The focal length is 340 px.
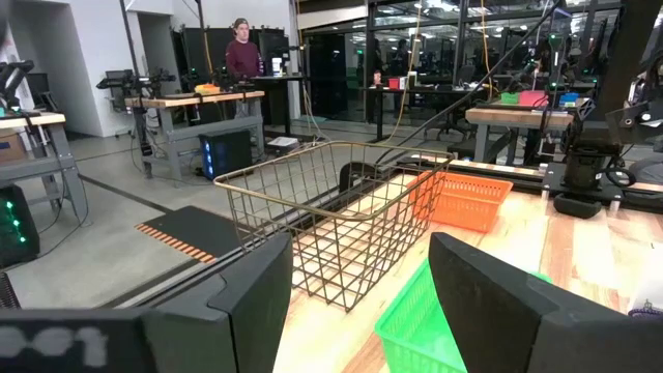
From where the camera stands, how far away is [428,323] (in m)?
0.339

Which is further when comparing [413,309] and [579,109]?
[579,109]

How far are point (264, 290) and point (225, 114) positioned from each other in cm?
369.1

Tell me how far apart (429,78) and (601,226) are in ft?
11.688

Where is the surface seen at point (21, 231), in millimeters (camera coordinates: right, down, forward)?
(-1839, 251, 1952)

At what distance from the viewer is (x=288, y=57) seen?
396.4cm

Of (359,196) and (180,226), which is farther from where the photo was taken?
(180,226)

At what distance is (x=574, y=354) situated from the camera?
0.050 metres

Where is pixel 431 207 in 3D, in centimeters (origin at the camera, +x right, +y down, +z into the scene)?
(15.8, 3.0, 54.3)

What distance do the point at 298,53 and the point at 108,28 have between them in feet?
8.208

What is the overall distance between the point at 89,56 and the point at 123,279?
381.7 centimetres

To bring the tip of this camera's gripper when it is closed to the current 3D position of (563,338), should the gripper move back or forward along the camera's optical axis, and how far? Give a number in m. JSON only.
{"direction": "back", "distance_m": 0.057}

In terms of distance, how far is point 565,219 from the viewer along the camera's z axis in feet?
1.834

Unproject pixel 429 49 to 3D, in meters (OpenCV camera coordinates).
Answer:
(1.168, -1.709, 4.084)

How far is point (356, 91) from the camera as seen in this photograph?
15.734ft

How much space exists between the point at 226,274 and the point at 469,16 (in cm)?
418.4

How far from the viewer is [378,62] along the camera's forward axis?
427.2 cm

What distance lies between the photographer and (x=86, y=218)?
2538mm

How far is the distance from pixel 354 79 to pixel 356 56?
303 millimetres

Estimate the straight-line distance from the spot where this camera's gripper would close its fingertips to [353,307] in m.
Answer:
0.277

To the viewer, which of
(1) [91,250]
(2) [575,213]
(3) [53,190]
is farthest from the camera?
(3) [53,190]

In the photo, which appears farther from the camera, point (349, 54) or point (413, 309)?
point (349, 54)

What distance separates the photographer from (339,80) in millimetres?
4810

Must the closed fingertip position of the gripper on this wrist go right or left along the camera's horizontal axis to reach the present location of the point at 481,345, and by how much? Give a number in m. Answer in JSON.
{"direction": "right", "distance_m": 0.024}

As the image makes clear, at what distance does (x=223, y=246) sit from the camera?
2.117 meters

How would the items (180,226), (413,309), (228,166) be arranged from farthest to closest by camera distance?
1. (228,166)
2. (180,226)
3. (413,309)

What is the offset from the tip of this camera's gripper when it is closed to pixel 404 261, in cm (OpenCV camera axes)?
(8.5, 7.9, 34.3)
